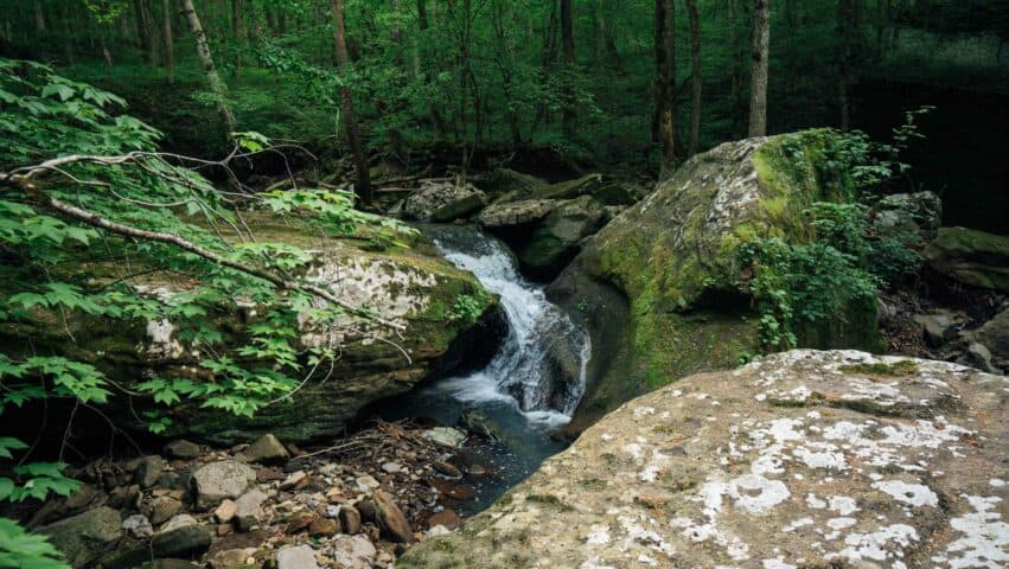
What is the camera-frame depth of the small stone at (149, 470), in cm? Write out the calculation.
Opposite edges: (149, 456), (149, 487)
Real size parallel to the image plane ≈ 30.1 cm
Size in pixels = 487 - 456 = 31 px
Focal length ≈ 510 px
Depth = focal length · real size / size in pixels = 510 · 30.1 / 31 = 495.2 cm
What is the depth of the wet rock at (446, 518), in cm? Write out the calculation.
Opposite edges: (427, 519), (460, 521)
Real size parallel to the image plane ≈ 31.5 cm
Size in pixels = √((460 - 427)² + (521 - 519)²) = 33 px
Depth = focal length · real size / size in pixels = 510 · 31.5 / 33 = 486.8 cm
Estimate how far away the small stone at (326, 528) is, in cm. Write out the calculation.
Opposite edges: (308, 528), (340, 528)
Real size parallel to the image plane ≈ 28.1 cm
Size in pixels = 340 - 308 = 32 px
Depth = focal length · real size / size in pixels = 510 · 28.1 / 32 = 447.8 cm
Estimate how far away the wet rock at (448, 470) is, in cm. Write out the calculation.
Opposite edges: (432, 463), (462, 475)
Real size parallel to the image plane ≈ 35.7 cm
Size in pixels = √((462 - 432)² + (475 - 463)²) = 32 px
Depth = focal length · real size / size in pixels = 510 · 35.7 / 32 = 569.0 cm
